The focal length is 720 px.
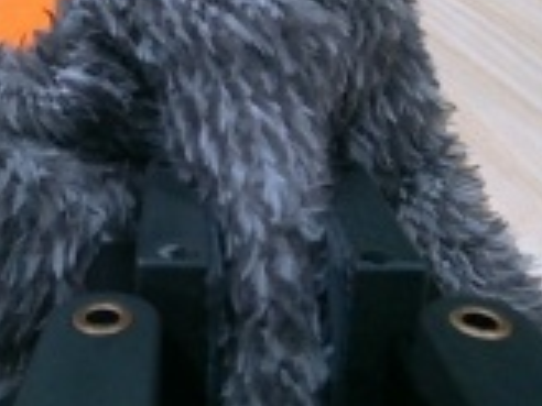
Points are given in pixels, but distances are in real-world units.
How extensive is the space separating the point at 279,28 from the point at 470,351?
40mm

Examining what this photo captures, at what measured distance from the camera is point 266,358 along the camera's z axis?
0.076m

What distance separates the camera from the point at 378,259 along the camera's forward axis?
0.075m

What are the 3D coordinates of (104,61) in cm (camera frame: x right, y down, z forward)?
(-2.1, -1.8, 8.6)

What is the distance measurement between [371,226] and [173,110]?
0.085 feet

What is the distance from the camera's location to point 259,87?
0.270 feet

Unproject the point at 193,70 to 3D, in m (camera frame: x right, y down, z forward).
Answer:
(-0.009, -0.015, 0.082)

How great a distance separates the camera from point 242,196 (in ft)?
0.261

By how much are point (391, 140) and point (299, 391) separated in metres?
0.037

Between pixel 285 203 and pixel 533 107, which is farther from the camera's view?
pixel 533 107

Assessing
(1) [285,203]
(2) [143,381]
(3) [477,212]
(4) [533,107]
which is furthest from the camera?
(4) [533,107]

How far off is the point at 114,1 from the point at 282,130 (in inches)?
1.01

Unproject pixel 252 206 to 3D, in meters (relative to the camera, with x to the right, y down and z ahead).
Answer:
(-0.002, 0.000, 0.079)

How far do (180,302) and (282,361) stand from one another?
0.013 meters

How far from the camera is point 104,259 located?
0.084 m

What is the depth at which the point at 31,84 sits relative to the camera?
0.087 meters

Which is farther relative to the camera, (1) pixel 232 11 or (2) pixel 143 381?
(1) pixel 232 11

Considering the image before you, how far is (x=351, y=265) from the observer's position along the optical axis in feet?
0.241

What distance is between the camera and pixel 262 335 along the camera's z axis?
7.6 cm

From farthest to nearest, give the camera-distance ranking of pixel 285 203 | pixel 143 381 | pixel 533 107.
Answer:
1. pixel 533 107
2. pixel 285 203
3. pixel 143 381

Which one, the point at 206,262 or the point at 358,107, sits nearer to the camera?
the point at 206,262

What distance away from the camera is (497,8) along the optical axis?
1.021 ft
